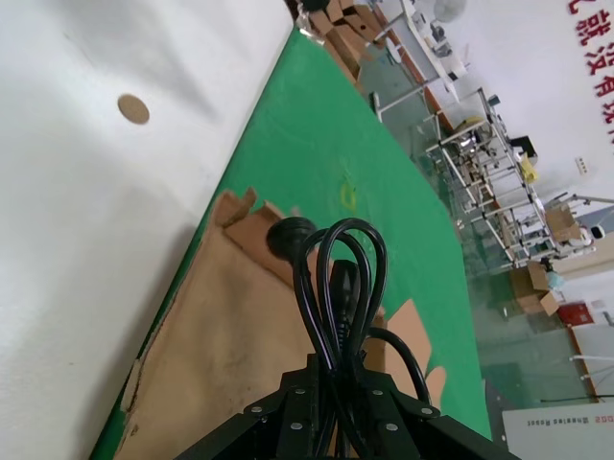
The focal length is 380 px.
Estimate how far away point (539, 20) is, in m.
3.92
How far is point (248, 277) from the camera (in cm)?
31.8
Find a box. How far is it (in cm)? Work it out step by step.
Location: (533, 296)
Opposite edges: (523, 267), (541, 312)
Size in pixels = √((541 - 523)² + (312 - 267)²) = 48 px
True size ≈ 60.7 cm
Distance from the camera = focal length · true size / size in pixels = 380 · 60.7 / 48 = 480.5 cm
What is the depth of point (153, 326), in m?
0.24
